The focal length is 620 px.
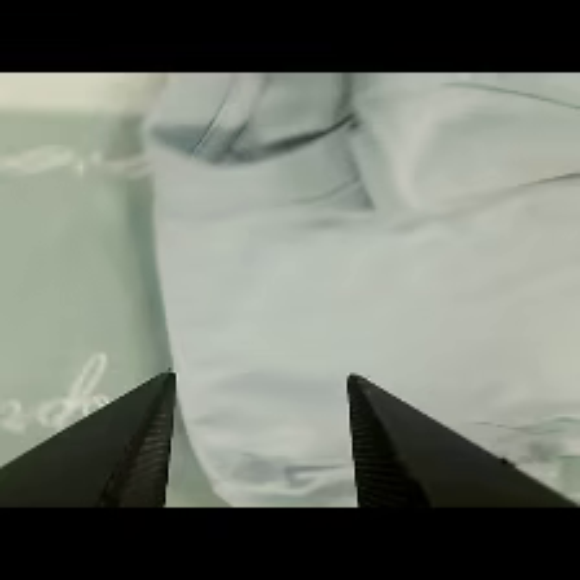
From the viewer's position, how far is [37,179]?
217mm

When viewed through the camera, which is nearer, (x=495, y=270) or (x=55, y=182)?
(x=55, y=182)

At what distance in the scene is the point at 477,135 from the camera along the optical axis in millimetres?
248

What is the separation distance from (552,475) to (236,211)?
12.03 inches

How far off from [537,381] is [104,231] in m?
0.26

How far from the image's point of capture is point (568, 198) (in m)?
0.28

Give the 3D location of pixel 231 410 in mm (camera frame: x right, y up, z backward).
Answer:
(-19, -55, -308)

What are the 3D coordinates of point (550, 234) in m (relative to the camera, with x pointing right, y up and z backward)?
(0.131, 0.031, -0.292)

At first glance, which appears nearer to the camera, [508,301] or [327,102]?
[327,102]

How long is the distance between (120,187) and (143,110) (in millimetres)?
30

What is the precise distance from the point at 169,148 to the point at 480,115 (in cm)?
12.1

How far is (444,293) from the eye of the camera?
0.30 meters

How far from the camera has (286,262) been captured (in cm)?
26.3

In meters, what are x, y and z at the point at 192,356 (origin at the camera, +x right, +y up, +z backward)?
(-0.035, -0.025, -0.281)

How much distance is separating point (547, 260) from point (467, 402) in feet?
0.31

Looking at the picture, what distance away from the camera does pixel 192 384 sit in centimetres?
29.1

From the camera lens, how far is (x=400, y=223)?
0.27m

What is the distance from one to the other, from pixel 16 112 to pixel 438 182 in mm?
163

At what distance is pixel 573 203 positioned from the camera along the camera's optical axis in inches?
11.16

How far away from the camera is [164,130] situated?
21.8 cm

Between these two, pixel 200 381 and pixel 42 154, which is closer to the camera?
pixel 42 154
